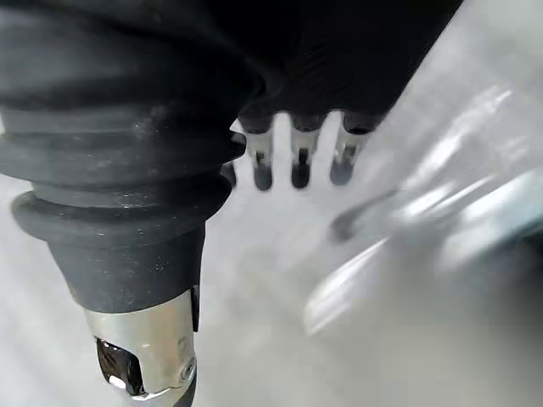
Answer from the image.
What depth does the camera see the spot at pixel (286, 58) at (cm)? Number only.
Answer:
6
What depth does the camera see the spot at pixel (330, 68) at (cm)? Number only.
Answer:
6
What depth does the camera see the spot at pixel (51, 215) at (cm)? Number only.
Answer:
5
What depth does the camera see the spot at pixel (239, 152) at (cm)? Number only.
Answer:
8
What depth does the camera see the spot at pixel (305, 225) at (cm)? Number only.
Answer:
57
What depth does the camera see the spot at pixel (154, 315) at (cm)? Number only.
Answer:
7
